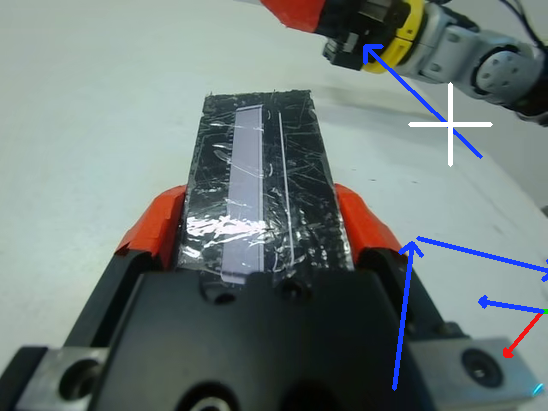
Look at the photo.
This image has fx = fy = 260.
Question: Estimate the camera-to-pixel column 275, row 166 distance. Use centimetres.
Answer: 11.6 cm.

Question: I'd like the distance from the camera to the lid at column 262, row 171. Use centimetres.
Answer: 11.5 cm.

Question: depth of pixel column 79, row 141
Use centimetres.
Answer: 16.4 cm.

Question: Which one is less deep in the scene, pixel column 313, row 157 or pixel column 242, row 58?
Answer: Pixel column 313, row 157.

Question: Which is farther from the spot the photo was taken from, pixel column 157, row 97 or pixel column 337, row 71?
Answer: Pixel column 337, row 71.

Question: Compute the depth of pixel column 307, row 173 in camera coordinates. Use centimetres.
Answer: 11.3 cm.

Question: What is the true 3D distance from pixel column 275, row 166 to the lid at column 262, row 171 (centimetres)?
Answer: 0.7 cm.

